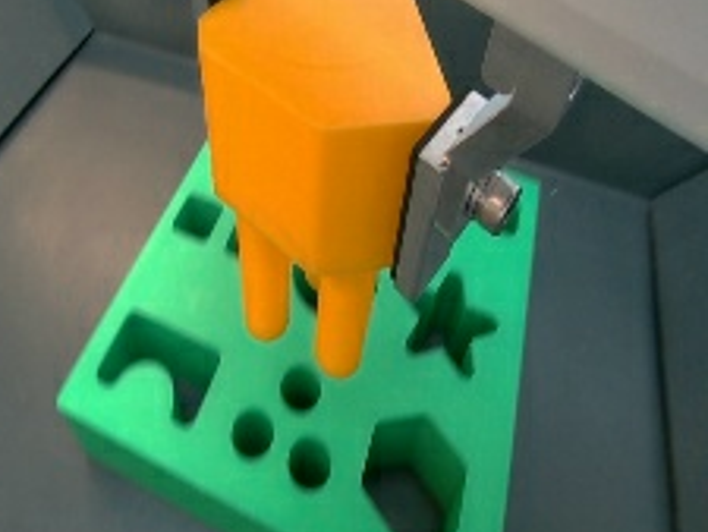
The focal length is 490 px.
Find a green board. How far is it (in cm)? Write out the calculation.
Location: (385, 489)
Endpoints: (69, 376), (513, 424)
Span in the image = √((513 - 69)² + (424 - 376)²) = 447 px
Actual span ≈ 24.0 cm
Distance from the camera = focal length · actual span / span in the image = 490 · 24.0 / 447 = 26.3 cm
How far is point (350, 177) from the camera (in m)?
0.125
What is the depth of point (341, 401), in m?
0.263
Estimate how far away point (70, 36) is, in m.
0.493
